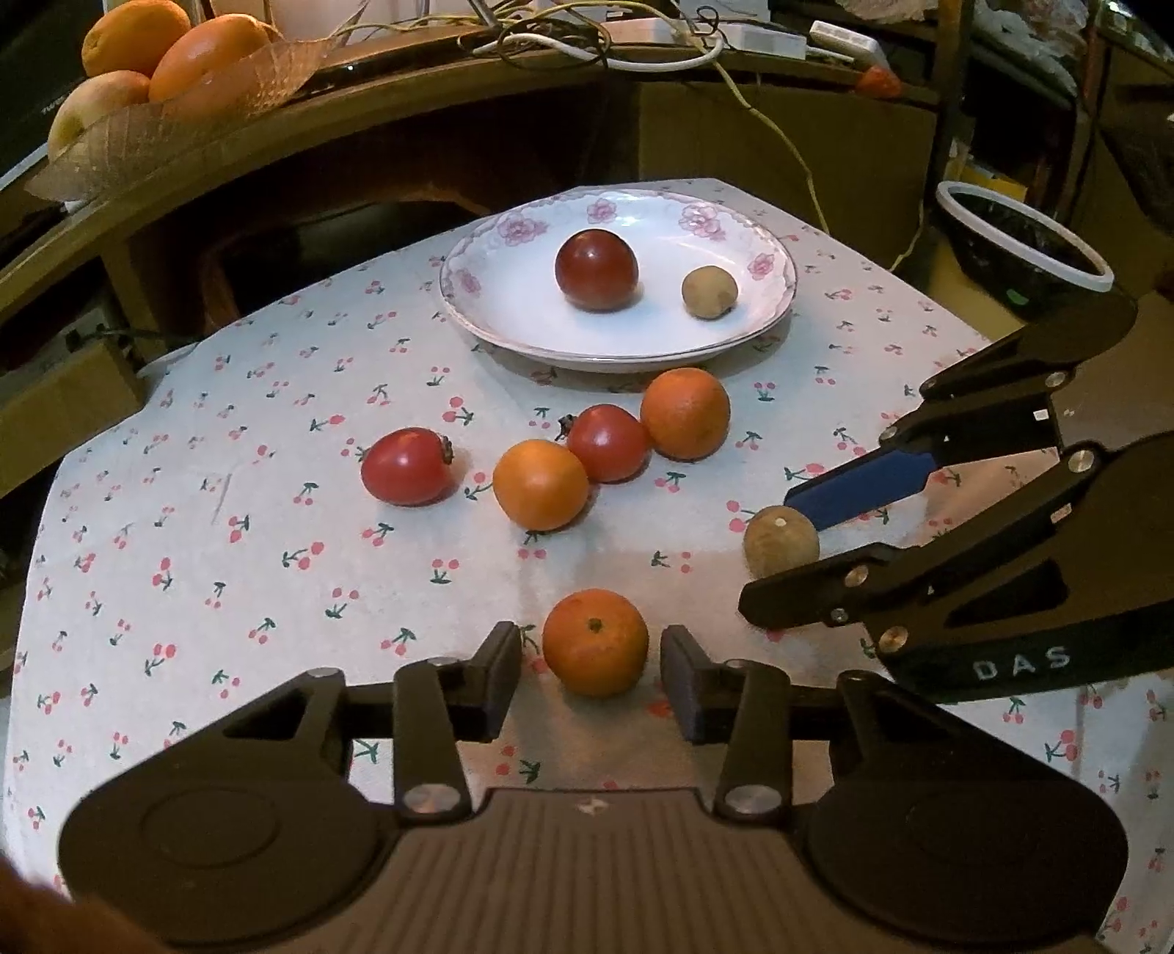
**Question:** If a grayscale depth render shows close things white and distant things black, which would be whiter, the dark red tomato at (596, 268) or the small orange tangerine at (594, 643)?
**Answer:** The small orange tangerine

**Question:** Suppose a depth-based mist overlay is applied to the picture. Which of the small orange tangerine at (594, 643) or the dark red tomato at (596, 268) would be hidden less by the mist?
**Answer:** The small orange tangerine

